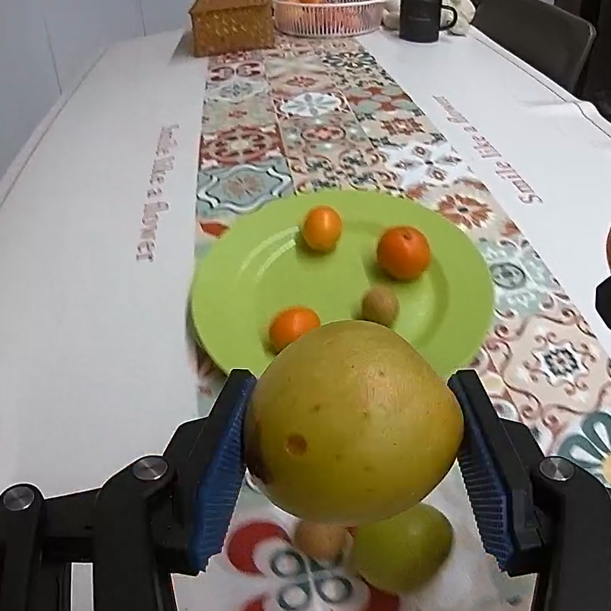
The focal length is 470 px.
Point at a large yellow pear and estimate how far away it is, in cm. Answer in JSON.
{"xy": [353, 420], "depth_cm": 8.9}
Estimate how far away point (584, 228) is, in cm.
41.7
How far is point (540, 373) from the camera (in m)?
0.296
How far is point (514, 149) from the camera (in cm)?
52.9
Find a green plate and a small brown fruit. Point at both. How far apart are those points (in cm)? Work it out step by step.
Green plate: at (433, 312), depth ≈ 33.0 cm
Small brown fruit: at (379, 307), depth ≈ 31.1 cm
Offset in the image plane ≈ 4.0 cm
Depth offset = 33.0 - 31.1 = 1.9 cm
Total distance = √(offset in the image plane² + depth offset²) = √(4.0² + 1.9²) = 4.4 cm
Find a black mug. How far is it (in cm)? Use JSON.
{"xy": [423, 16], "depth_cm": 82.0}
